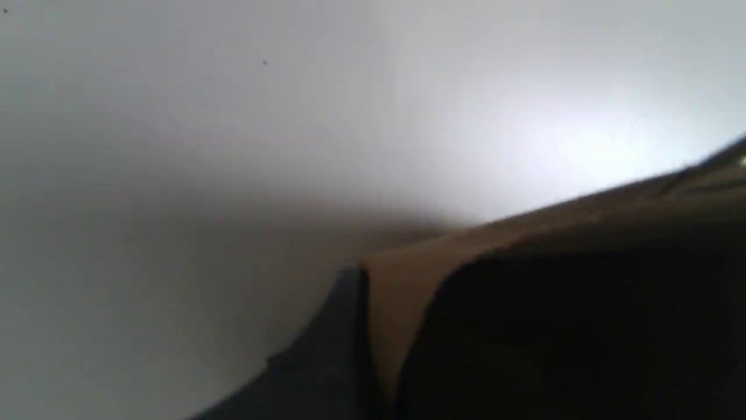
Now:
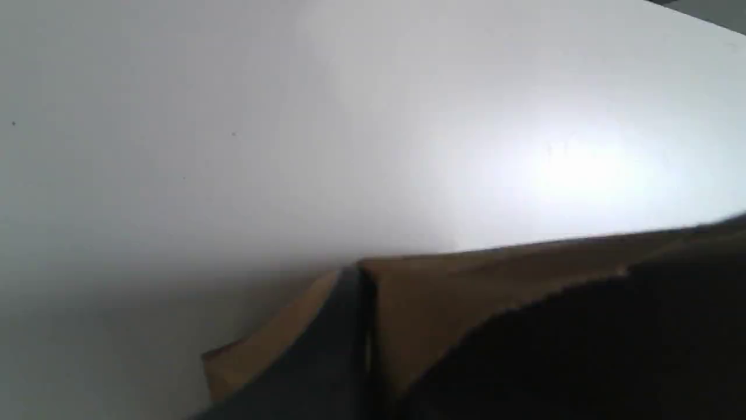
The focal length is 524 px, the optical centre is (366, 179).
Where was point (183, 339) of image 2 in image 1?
[174, 293]
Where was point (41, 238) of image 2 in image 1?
[16, 155]
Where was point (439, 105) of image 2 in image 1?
[499, 63]
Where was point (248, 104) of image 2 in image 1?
[280, 29]
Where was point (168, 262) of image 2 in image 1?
[166, 203]
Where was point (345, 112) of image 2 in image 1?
[392, 55]
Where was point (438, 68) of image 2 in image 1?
[506, 18]
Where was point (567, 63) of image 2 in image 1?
[650, 34]
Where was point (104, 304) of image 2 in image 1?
[85, 243]
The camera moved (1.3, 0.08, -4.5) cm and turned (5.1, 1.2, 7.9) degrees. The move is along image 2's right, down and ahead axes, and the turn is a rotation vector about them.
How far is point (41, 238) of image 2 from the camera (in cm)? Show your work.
Match in image 1: (16, 155)
Lens distortion: small
Without the rotation = (16, 155) rotated by (-5.1, -1.2, -7.9) degrees = (2, 252)
Shift in x = 2 - 41 = -39 px
Pixels from centre = 2 - 366 = -364 px
Depth = (focal length * move right - pixels from centre * move ahead) / shift = (524 * 1.3 - (-364) * (-4.5)) / (-39) = (681.2 - 1638) / (-39) = -956.8 / (-39) = 24.5 cm
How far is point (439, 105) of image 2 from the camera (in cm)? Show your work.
Match in image 1: (499, 63)
Lens distortion: small
Without the rotation = (499, 63) rotated by (-5.1, -1.2, -7.9) degrees = (472, 95)
Shift in x = 472 - 439 = 33 px
Pixels from centre = 472 - 366 = 106 px
Depth = (focal length * move right - pixels from centre * move ahead) / shift = (524 * 1.3 - 106 * (-4.5)) / 33 = (681.2 - (-477)) / 33 = 1158.2 / 33 = 35.1 cm
